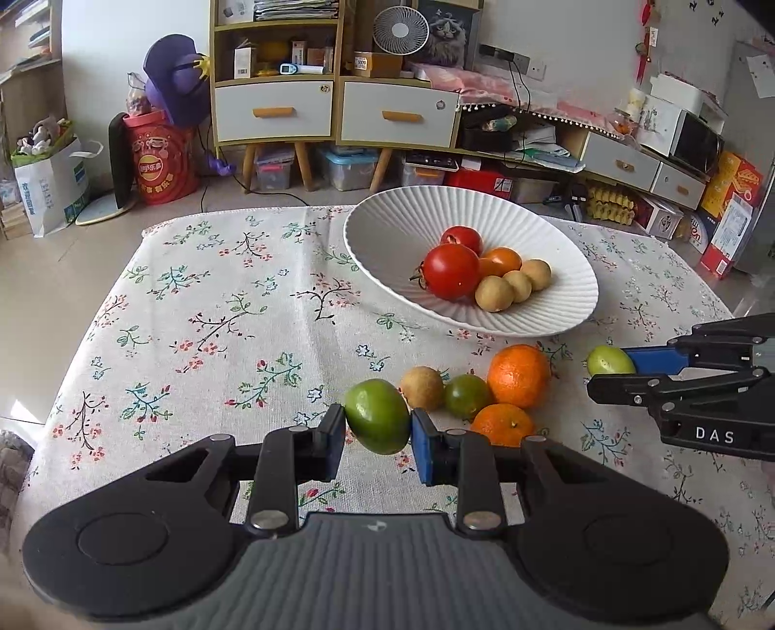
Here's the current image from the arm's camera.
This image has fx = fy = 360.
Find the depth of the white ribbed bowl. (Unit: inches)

11.6 inches

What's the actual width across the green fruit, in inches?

0.9 inches

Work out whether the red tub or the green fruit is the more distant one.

the red tub

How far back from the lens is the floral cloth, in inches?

9.8 inches

